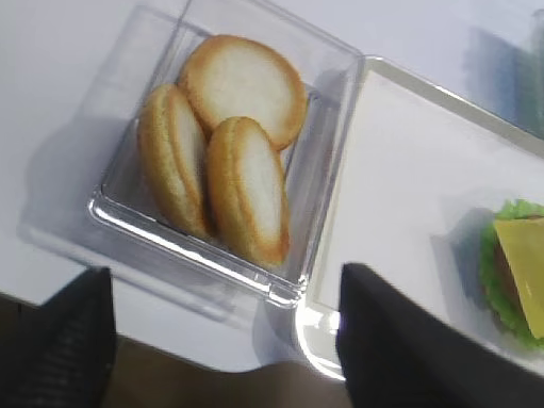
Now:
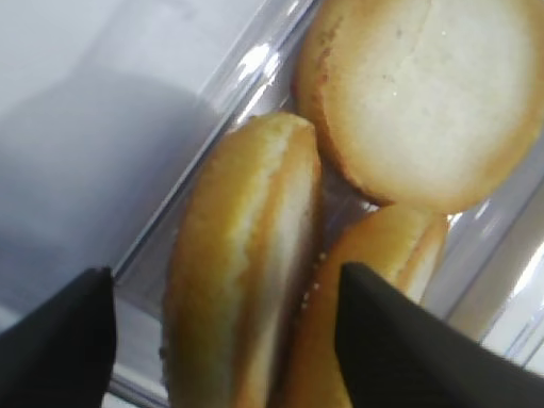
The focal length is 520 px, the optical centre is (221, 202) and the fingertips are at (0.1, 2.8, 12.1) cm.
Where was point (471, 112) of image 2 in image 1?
[266, 101]
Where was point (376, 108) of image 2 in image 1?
[219, 103]
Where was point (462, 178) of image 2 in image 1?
[276, 129]
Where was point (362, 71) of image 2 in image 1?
[205, 88]
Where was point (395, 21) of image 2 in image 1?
[213, 69]
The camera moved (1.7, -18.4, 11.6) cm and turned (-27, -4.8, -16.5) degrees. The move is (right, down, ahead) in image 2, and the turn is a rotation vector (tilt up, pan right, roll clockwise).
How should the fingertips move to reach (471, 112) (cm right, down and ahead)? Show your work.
Same point in image 1: (266, 101)
Lens distortion: small
With the camera's turn undone = (266, 101) rotated by (27, 4.8, 16.5) degrees = (402, -173)
Parallax in y = -173 − 112 = -285 px
Pixels from centre = -173 − 202 = -375 px
Depth = (focal length × move down − pixels from centre × move ahead) ÷ parallax = (520 × (-18.4) − (-375) × 11.6) ÷ (-285) = (-9568 − (-4350)) ÷ (-285) = -5218 ÷ (-285) = 18.3 cm
Right of the camera = (x − centre x) × depth ÷ focal length = (471 − 221) × 18.3 ÷ 520 = 8.8 cm
Down from the camera = (y − centre y) × depth ÷ focal length = (112 − 202) × 18.3 ÷ 520 = -3.2 cm
From the fingertips = (right, down, depth) − fingertips = (8.8, -3.2, 18.3) − (0.1, 2.8, 12.1) = (8.7, -6.0, 6.2) cm
Between the fingers? no
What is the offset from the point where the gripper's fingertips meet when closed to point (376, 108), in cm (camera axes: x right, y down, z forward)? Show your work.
Same point in image 1: (219, 103)
Lens distortion: small
With the camera's turn undone = (219, 103) rotated by (27, 4.8, 16.5) degrees = (345, -187)
Parallax in y = -187 − 108 = -295 px
Pixels from centre = -187 − 202 = -389 px
Depth = (focal length × move down − pixels from centre × move ahead) ÷ parallax = (520 × (-18.4) − (-389) × 11.6) ÷ (-295) = (-9568 − (-4512.4)) ÷ (-295) = -5055.6 ÷ (-295) = 17.1 cm
Right of the camera = (x − centre x) × depth ÷ focal length = (376 − 221) × 17.1 ÷ 520 = 5.1 cm
Down from the camera = (y − centre y) × depth ÷ focal length = (108 − 202) × 17.1 ÷ 520 = -3.1 cm
From the fingertips = (right, down, depth) − fingertips = (5.1, -3.1, 17.1) − (0.1, 2.8, 12.1) = (5.0, -5.9, 5.0) cm
Between the fingers? no
